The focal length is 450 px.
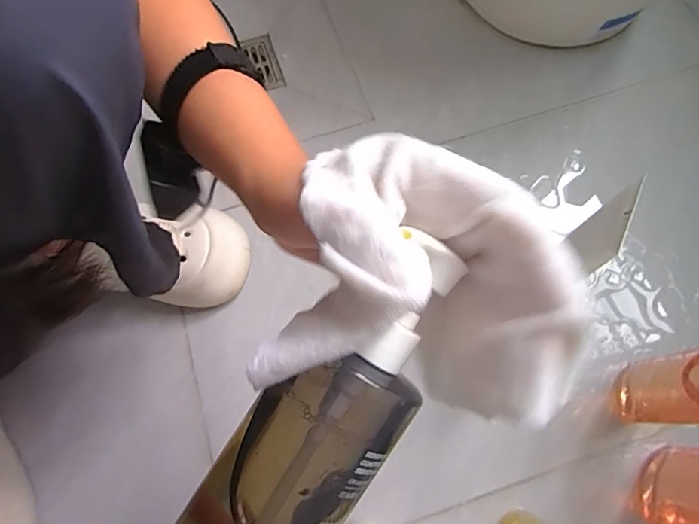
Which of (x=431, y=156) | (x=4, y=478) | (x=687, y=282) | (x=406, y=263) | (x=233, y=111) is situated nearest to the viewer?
(x=406, y=263)

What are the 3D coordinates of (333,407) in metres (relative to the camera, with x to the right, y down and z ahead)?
(-0.007, 0.062, 0.192)

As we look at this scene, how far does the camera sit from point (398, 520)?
1.438 feet

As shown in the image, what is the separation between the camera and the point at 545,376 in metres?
0.15

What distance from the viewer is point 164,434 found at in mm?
463

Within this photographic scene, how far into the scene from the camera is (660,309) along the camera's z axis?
513 mm

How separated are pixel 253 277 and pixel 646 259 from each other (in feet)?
1.54

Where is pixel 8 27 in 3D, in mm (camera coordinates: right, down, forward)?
(-99, -68, 130)

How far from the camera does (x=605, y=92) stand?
2.008ft

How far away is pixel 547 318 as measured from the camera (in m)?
0.15

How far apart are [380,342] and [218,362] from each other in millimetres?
370

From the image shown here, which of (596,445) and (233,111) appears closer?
(233,111)

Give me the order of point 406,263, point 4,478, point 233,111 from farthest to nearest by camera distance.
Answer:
1. point 4,478
2. point 233,111
3. point 406,263

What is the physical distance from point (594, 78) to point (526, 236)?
1.912ft

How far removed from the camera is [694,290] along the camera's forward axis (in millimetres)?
519

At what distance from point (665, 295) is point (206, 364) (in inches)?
20.99

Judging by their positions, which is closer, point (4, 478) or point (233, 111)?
point (233, 111)

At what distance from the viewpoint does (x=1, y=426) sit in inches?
18.23

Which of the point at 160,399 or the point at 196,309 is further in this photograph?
the point at 196,309

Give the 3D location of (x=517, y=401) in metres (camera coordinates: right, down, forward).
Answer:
(0.058, 0.048, 0.155)

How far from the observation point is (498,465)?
1.478 ft

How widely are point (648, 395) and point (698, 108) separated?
417 mm

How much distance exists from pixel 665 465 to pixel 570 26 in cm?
67.8
